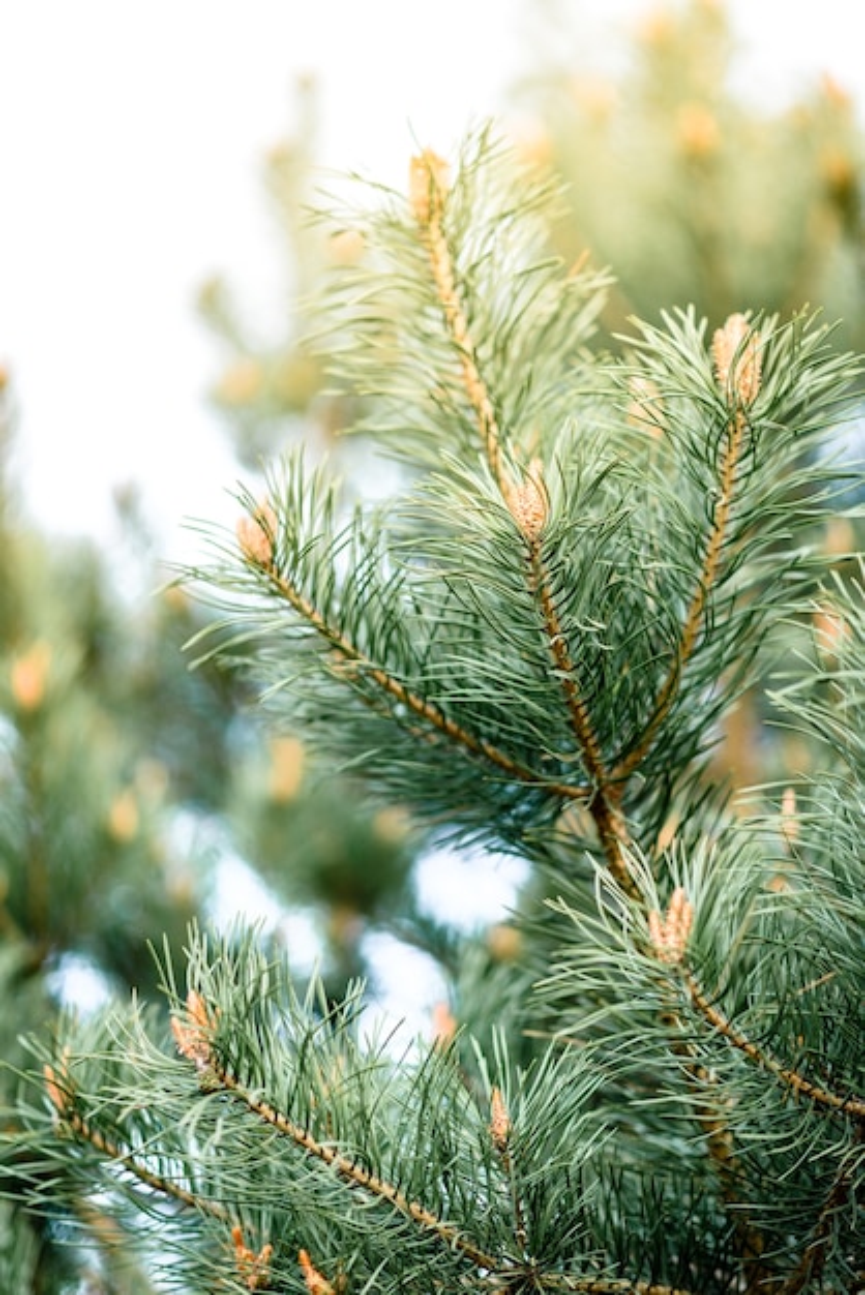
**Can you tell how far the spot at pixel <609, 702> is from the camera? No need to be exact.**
The z-distance from the camera to the spot at pixel <609, 702> is 61cm.

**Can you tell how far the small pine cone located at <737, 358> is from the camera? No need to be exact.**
The z-distance from the camera to the small pine cone located at <737, 358> is 57cm.

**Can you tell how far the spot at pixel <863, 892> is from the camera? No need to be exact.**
The z-distance from the camera to the spot at pixel <863, 892> is 56cm.

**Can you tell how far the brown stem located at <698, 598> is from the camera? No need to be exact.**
The z-distance from the camera to the brown stem located at <698, 598> is 61cm.

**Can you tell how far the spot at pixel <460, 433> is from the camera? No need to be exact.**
The z-distance from the camera to the spot at pixel <460, 433> is 68cm.

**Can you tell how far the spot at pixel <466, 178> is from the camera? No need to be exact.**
The z-distance from the camera to the spot at pixel <466, 178> is 67cm.

